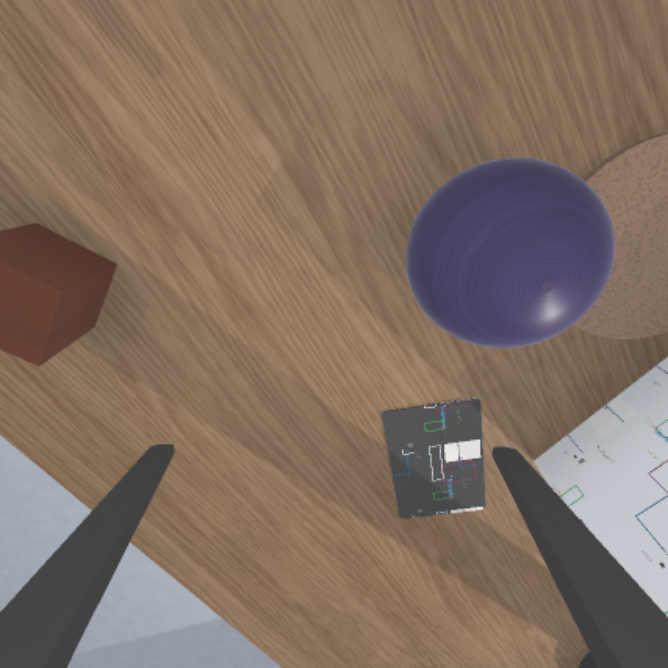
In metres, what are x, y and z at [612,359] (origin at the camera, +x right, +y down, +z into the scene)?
(0.142, 0.011, 0.192)

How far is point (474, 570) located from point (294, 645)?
0.162m

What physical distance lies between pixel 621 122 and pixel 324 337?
153mm

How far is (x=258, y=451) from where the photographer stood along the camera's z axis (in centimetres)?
22.0

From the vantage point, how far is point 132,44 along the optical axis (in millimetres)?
129

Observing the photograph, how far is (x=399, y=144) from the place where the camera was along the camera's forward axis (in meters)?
0.146

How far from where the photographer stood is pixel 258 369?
0.194 m

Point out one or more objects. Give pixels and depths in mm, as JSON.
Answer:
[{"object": "card", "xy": [437, 457], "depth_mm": 221}, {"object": "cube", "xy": [25, 291], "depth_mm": 134}, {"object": "ball", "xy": [510, 252], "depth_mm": 102}]

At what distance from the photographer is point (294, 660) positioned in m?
0.323

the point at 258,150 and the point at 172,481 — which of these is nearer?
the point at 258,150

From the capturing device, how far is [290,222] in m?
0.160

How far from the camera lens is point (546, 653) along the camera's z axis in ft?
1.033

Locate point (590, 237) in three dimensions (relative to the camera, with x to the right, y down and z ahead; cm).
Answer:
(7.1, -2.8, 10.2)

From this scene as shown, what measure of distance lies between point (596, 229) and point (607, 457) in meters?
0.139

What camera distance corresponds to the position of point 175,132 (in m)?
0.143

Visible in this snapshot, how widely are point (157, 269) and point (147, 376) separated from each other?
62 millimetres
